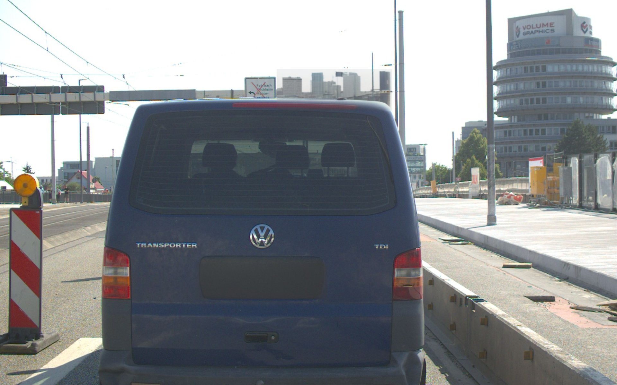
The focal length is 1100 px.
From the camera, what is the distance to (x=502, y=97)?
2827cm

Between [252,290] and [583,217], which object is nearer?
[252,290]

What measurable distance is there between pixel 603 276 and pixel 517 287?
1291mm

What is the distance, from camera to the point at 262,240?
19.0ft

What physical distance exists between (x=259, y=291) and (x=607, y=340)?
565cm

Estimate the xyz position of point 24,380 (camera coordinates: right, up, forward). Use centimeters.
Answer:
(-207, -140, 808)

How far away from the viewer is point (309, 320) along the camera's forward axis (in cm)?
575

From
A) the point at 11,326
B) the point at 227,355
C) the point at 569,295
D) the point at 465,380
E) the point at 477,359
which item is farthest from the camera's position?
the point at 569,295

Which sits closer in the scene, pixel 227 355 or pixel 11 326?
pixel 227 355

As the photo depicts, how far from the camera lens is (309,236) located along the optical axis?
579cm

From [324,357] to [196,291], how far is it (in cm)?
75

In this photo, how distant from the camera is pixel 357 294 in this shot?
5792mm

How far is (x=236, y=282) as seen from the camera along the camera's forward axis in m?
5.85

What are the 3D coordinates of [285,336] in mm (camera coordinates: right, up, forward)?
(-109, -769, 5760)

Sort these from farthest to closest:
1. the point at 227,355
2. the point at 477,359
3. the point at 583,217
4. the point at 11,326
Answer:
the point at 583,217 > the point at 11,326 > the point at 477,359 > the point at 227,355

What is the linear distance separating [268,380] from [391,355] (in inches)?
26.0

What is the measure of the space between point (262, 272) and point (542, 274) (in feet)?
41.8

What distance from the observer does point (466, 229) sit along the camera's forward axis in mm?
28880

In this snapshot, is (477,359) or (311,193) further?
(477,359)

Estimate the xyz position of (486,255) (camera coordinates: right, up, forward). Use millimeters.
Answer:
(3532, -1318, 21641)

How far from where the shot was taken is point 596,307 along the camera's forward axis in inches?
528

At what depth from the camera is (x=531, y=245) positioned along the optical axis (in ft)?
67.7

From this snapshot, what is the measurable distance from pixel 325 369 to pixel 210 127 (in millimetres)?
1407
